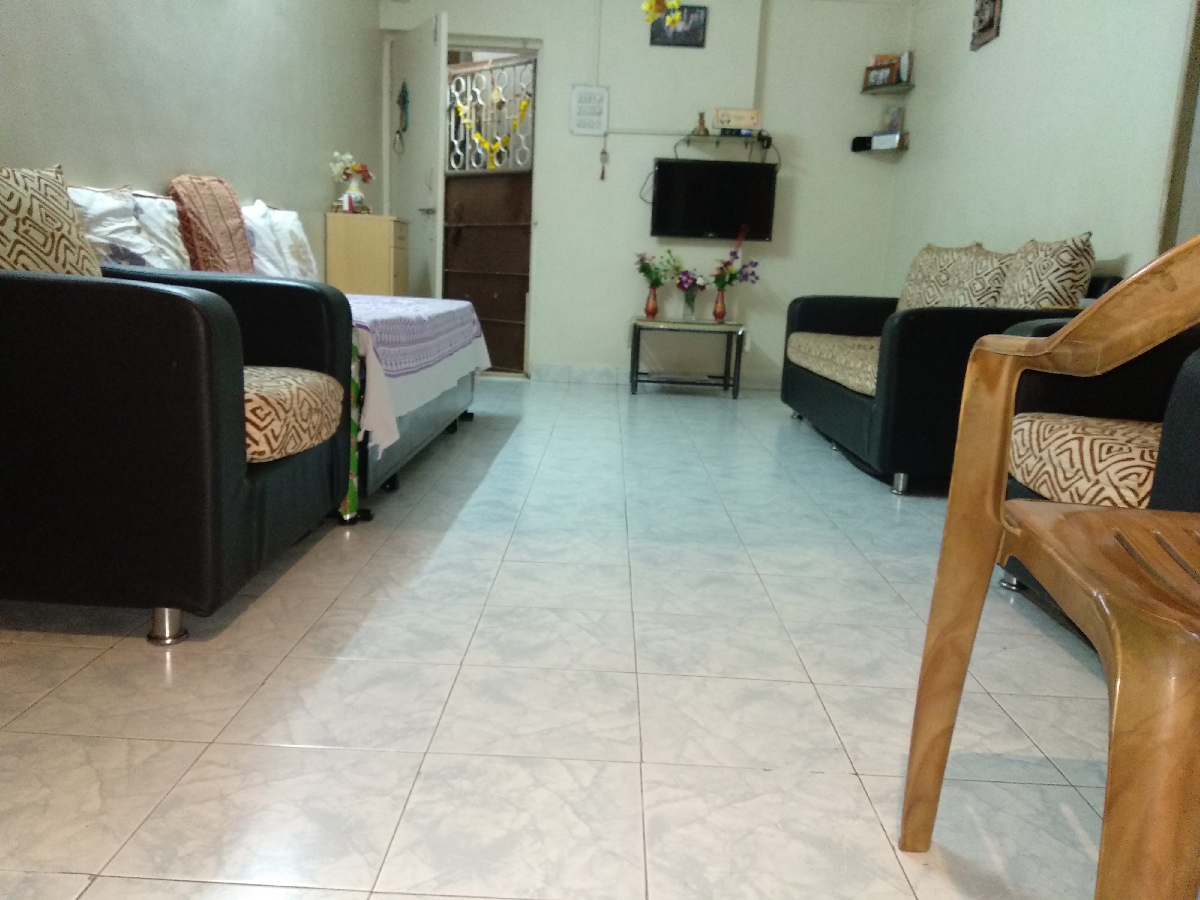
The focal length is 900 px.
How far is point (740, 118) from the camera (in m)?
5.42
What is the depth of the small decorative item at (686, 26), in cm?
539.6
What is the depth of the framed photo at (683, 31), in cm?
539.6
